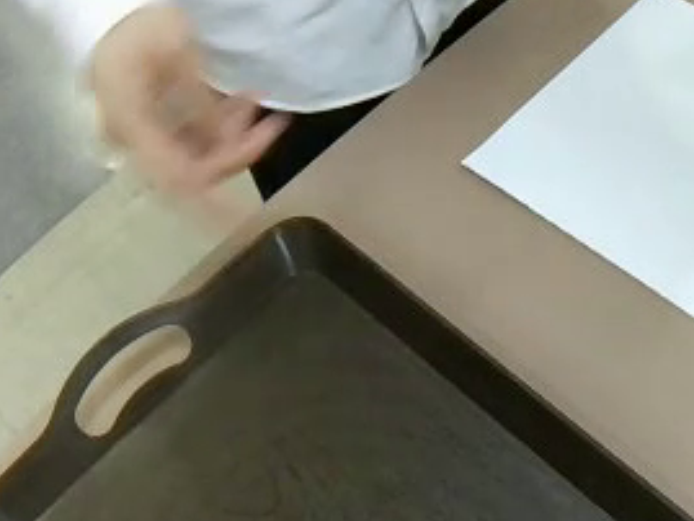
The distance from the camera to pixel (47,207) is 1797 millimeters.
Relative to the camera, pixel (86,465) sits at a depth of 520 millimeters.
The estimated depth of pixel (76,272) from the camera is 1687 millimeters.
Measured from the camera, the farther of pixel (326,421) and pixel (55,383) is pixel (55,383).
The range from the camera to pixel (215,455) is 505 millimeters.
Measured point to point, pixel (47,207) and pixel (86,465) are 1370 millimeters apart.
